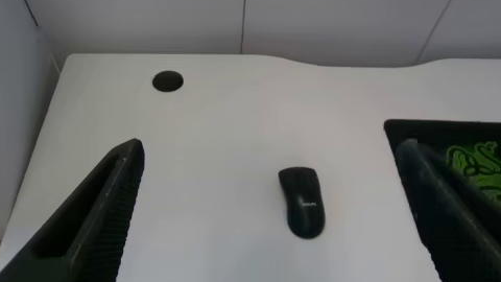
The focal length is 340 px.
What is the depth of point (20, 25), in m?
0.563
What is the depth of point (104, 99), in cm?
60.3
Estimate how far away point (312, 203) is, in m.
0.470
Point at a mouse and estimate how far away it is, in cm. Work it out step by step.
Location: (300, 183)
Opposite edges: (296, 167), (310, 238)
Size in the image = √((310 - 296)² + (238 - 167)²) = 72 px
True size ≈ 10.5 cm
Depth = focal length · true size / size in the image = 340 · 10.5 / 72 = 49.6 cm
